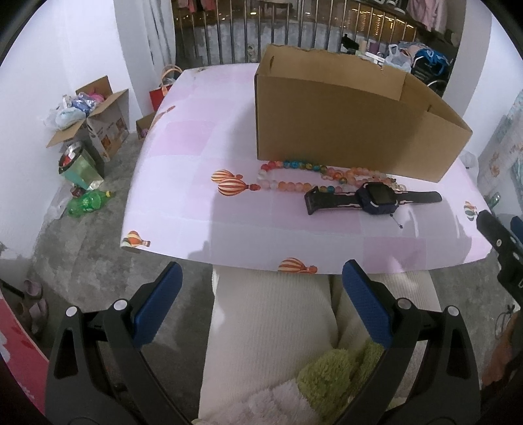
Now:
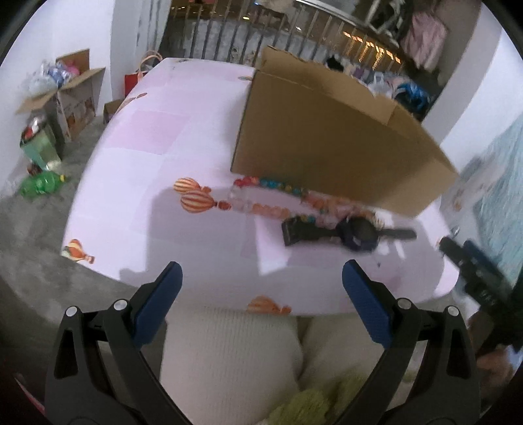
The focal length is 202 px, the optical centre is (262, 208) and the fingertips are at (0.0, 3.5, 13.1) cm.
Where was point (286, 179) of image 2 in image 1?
[306, 159]
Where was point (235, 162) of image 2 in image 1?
[259, 151]
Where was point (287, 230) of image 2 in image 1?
[309, 201]
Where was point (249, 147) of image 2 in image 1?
[268, 138]
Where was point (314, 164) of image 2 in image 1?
[326, 142]
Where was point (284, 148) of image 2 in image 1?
[296, 133]
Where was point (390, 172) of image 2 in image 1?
[403, 142]
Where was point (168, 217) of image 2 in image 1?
[210, 202]
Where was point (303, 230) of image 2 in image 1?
[321, 199]
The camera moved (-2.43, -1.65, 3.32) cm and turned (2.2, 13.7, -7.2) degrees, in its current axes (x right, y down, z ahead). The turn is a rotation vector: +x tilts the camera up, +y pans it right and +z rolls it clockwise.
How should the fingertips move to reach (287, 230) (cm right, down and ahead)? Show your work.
Same point in image 1: (309, 201)
Lens distortion: small
With the camera's turn undone = (309, 201) rotated by (-2.2, -13.7, 7.2) degrees = (260, 212)
Shift in x = 260 − 287 = -27 px
Pixels from centre = 260 − 262 = -2 px
Depth = (focal length × move right − pixels from centre × move ahead) ÷ shift = (202 × (-2.43) − (-2) × 3.32) ÷ (-27) = (-490.86 − (-6.64)) ÷ (-27) = -484.22 ÷ (-27) = 17.9 cm
Right of the camera = (x − centre x) × depth ÷ focal length = (287 − 262) × 17.9 ÷ 202 = 2.2 cm
Down from the camera = (y − centre y) × depth ÷ focal length = (230 − 208) × 17.9 ÷ 202 = 1.9 cm
Offset = (right, down, depth) − fingertips = (2.2, 1.9, 17.9) − (0.0, 3.5, 13.1) = (2.2, -1.6, 4.8) cm
Between the fingers? no
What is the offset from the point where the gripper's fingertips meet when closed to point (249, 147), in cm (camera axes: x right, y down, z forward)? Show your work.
Same point in image 1: (268, 138)
Lens distortion: too large to triangulate
Depth ≈ 18.6 cm
Right of the camera ≈ -1.3 cm
Down from the camera ≈ -5.8 cm
Offset = (right, down, depth) − fingertips = (-1.3, -5.8, 18.6) − (0.0, 3.5, 13.1) = (-1.3, -9.3, 5.5) cm
Between the fingers? no
